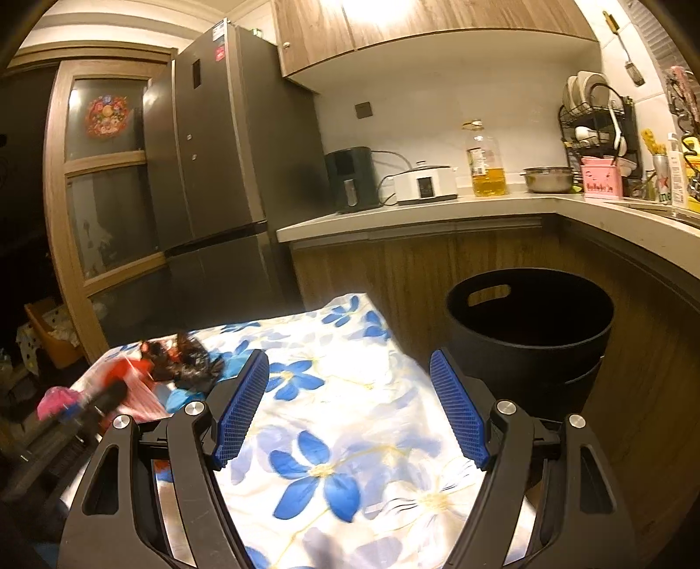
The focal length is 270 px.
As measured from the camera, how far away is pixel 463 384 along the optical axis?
0.087 m

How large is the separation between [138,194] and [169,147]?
15.90 inches

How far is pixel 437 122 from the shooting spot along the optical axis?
111.4cm

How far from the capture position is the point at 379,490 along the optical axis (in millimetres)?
165

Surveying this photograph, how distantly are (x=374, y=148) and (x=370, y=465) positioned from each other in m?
1.392

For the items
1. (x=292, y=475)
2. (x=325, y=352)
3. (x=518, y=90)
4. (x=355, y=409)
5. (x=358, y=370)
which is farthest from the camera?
(x=518, y=90)

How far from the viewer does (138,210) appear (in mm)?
1101

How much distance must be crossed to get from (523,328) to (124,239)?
161.4cm

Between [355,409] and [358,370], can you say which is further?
[358,370]

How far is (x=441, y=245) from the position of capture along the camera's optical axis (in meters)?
0.810

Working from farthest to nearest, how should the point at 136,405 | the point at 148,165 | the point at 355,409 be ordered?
1. the point at 148,165
2. the point at 355,409
3. the point at 136,405

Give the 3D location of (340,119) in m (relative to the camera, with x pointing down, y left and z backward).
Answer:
(-0.911, 0.043, -1.280)

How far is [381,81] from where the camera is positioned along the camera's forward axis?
1121 mm

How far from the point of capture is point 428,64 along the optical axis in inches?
38.10

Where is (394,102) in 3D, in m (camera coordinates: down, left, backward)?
(-0.951, -0.239, -1.149)

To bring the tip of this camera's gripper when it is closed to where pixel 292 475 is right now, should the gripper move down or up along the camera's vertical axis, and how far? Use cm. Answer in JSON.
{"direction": "down", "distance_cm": 12.9}

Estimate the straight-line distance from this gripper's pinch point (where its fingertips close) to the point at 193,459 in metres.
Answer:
0.089

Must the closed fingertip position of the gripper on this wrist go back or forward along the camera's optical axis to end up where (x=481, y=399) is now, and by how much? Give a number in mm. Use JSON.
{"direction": "back", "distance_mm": 52}

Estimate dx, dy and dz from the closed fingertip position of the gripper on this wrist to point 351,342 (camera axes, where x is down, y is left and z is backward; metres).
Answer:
(0.053, -0.005, -0.294)

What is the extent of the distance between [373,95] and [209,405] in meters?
1.527

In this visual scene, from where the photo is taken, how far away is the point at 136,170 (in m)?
1.037

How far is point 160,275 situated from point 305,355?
4.157ft

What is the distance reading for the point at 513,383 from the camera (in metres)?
0.201

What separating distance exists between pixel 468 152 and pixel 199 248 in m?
1.213

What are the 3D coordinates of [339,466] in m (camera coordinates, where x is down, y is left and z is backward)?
(0.155, 0.008, -0.195)

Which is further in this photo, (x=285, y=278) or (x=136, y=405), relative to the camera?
(x=285, y=278)

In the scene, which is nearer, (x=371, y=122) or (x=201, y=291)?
(x=201, y=291)
